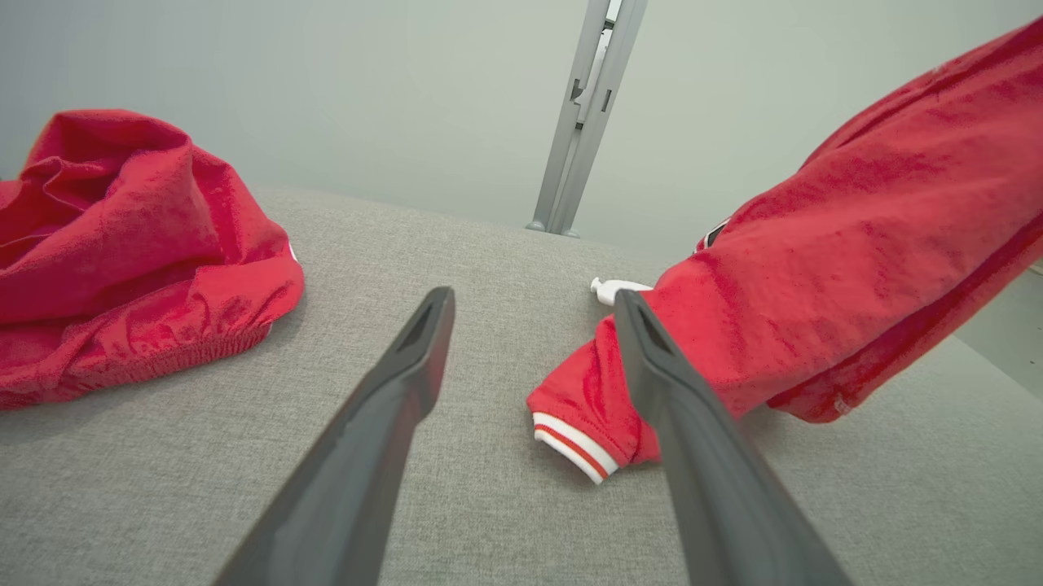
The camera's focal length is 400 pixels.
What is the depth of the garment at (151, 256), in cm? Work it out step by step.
Real span ≈ 12.6 cm
Edge pixels: (151, 119), (151, 377)
Apparent span = 377 - 119 = 258 px
Distance from the camera = focal length * real span / apparent span = 400 * 12.6 / 258 = 19.5 cm
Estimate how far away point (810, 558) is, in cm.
4.9
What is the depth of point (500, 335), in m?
0.28
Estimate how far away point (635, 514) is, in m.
0.20
